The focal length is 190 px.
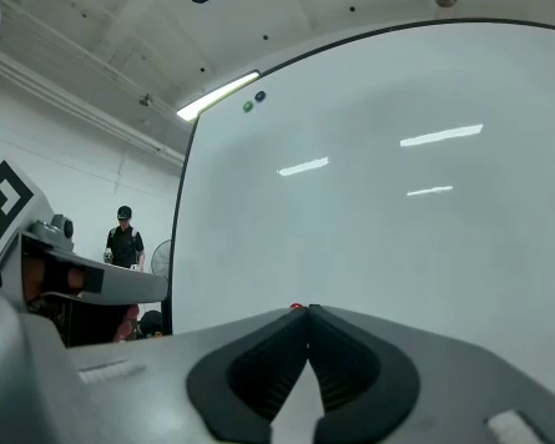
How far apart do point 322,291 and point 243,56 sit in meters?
2.920

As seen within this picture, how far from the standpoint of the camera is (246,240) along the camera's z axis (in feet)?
1.170

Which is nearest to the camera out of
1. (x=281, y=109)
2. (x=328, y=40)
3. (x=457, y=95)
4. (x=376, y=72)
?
(x=457, y=95)

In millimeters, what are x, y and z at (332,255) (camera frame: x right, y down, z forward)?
(78, 48, 261)

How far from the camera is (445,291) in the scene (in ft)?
0.557

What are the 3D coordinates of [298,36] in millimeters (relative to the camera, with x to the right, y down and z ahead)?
(171, -2208, 1676)

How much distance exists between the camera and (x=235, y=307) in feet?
1.138

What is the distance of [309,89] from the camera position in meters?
0.340

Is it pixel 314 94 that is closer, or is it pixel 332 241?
pixel 332 241

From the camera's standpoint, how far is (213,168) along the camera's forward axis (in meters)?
0.462

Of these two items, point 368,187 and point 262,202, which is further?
point 262,202

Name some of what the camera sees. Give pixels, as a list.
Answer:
- red magnet [296, 306]

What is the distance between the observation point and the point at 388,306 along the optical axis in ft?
0.679

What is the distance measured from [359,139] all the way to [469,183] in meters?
0.175

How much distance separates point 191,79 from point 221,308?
328.9cm

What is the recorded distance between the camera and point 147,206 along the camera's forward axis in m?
2.616

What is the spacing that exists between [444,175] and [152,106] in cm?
281.6

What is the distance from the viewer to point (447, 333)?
0.158 m
